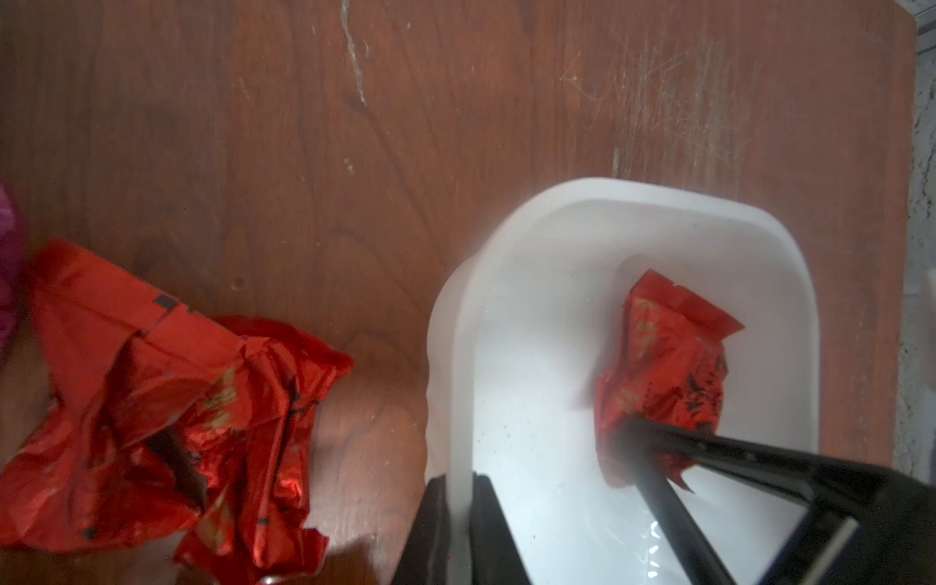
Looking at this frame, how far are the fingertips from the red bag at (664, 379)? Give it in inches.
Answer: Looks like 4.5 inches.
How far ahead of your fingertips is the shallow white plastic tub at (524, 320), counting only the way the gripper faces? Give it in inches.
Answer: 3.0 inches more.
pointing at the shallow white plastic tub: required horizontal and vertical move
Give it in inches.
Answer: Move the gripper 1.2 inches to the right and 0.3 inches up.
